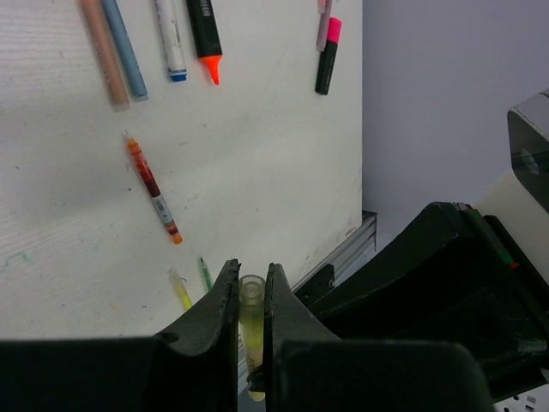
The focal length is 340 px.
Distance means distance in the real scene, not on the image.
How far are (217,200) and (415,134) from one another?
0.43 m

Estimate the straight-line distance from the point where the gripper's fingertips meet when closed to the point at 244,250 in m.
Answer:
0.29

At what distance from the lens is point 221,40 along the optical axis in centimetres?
34.8

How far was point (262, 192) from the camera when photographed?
0.45 meters

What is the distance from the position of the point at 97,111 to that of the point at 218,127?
0.13 metres

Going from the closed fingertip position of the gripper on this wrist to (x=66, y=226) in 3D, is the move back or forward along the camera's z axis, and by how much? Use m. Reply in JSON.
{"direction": "forward", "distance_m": 0.117}

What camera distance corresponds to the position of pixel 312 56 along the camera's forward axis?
0.47 meters

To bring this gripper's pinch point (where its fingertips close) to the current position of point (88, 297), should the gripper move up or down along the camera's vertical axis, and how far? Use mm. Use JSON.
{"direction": "down", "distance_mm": 53}

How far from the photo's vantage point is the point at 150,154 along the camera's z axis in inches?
12.21

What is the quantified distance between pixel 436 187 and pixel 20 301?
649 millimetres

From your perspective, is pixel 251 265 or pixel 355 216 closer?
pixel 251 265

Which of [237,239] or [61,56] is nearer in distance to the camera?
[61,56]

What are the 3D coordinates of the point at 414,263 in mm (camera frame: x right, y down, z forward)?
(58, 23, 143)

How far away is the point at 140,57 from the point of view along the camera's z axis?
0.934ft

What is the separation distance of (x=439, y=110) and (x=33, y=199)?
602 mm

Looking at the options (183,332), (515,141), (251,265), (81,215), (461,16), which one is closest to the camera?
(183,332)

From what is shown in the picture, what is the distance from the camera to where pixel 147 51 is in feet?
0.95

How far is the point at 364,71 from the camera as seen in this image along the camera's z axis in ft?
2.09

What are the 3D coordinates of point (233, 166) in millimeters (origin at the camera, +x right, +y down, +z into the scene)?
(-55, -50, 396)

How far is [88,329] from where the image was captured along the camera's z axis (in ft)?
0.97

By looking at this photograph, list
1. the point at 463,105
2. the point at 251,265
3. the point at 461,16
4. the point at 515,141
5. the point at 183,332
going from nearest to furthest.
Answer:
the point at 183,332 < the point at 515,141 < the point at 251,265 < the point at 461,16 < the point at 463,105

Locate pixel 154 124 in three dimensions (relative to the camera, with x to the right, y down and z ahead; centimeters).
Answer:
(-11.5, -7.7, 30.8)

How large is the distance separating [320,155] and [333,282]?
241 mm

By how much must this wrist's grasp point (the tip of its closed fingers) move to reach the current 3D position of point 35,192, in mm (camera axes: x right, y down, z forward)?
(-173, -36, 96)

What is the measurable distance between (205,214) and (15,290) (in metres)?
0.18

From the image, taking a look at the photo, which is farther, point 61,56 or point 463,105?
point 463,105

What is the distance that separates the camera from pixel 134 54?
10.78 inches
